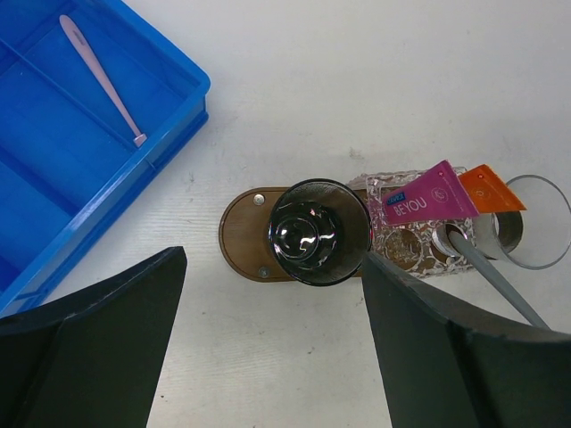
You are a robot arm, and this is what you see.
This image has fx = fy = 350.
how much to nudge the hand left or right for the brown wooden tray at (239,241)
42 mm to the left.

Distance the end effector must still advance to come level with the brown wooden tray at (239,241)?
130 mm.

